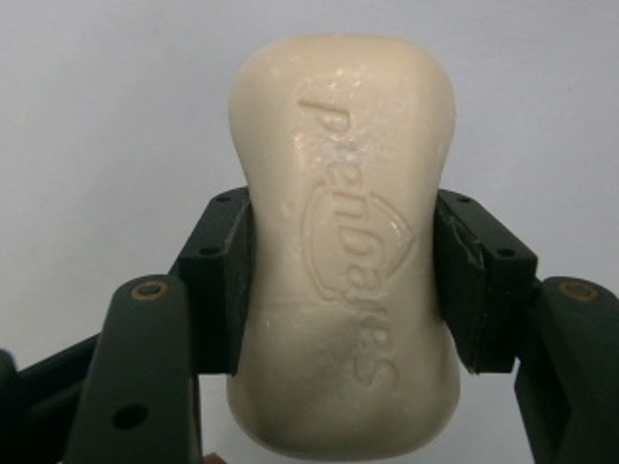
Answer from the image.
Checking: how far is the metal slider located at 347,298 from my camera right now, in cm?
not in frame

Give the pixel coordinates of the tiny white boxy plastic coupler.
no tiny white boxy plastic coupler visible

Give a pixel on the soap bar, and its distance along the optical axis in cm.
343,242, 9 cm

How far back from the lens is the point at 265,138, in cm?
9 cm

